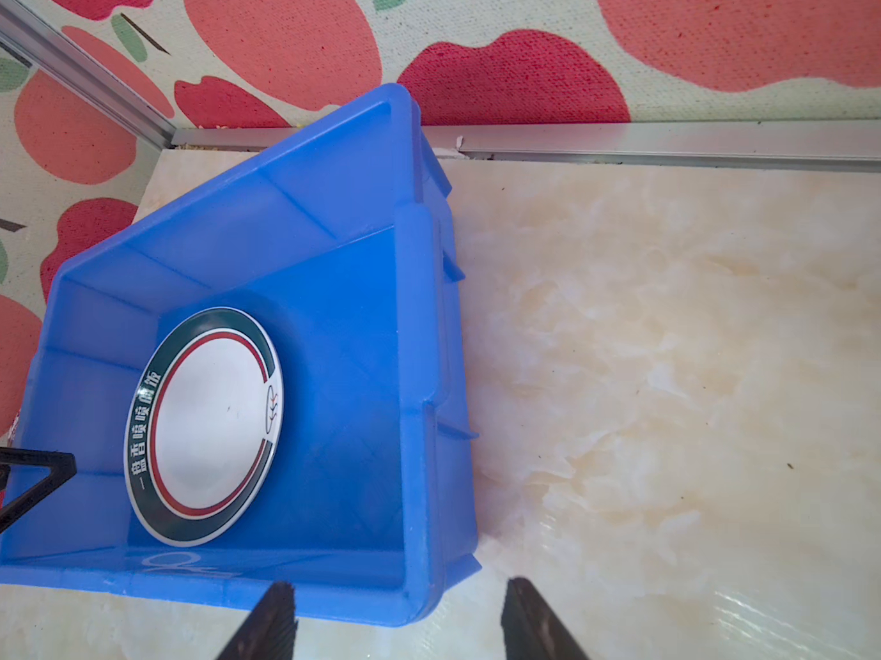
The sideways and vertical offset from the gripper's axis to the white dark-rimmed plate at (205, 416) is 15.7 cm to the left and 11.3 cm down.
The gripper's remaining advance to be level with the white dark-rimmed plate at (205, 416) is 23.9 cm.
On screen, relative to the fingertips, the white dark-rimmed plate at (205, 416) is higher.
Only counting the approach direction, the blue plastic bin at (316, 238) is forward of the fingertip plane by 27.9 cm.
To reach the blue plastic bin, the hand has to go left.
